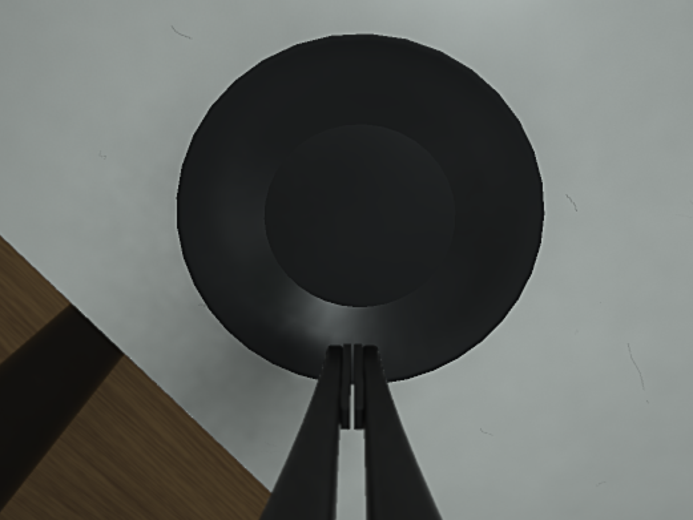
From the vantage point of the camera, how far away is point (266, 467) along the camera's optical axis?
0.31m

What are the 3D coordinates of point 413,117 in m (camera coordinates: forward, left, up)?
(0.215, -0.029, 0.062)

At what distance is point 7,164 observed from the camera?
237mm

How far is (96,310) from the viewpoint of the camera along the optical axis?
0.27m

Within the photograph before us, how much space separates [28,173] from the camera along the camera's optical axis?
23.9 cm

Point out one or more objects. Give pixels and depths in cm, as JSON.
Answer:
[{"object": "plate", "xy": [361, 205], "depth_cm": 23.6}]

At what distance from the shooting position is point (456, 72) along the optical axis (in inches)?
7.68

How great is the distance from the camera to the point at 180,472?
1.28 meters

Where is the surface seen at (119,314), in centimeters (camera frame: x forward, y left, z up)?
(26.7, 12.2, -3.0)

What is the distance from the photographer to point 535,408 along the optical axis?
283 mm

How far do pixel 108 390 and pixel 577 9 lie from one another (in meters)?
1.25

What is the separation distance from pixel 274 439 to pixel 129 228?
0.15 m

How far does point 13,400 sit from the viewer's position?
440mm

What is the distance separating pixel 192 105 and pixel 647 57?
0.651ft

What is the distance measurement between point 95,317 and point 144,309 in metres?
0.03
